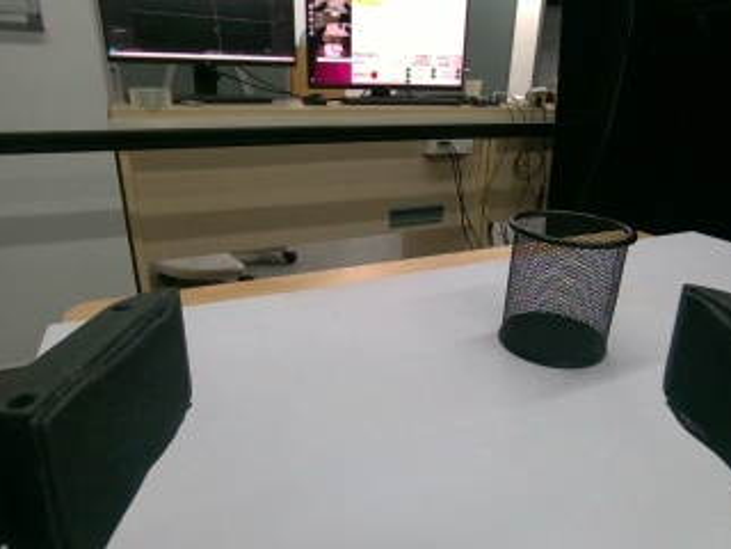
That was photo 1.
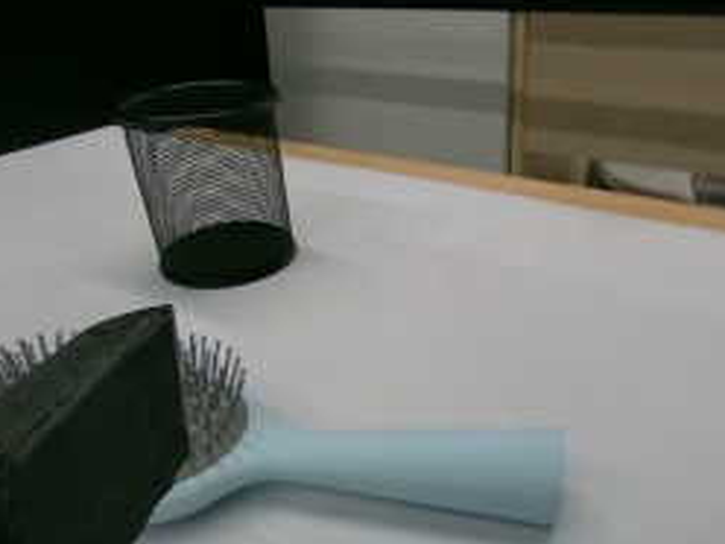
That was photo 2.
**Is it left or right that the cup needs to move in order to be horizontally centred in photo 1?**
left

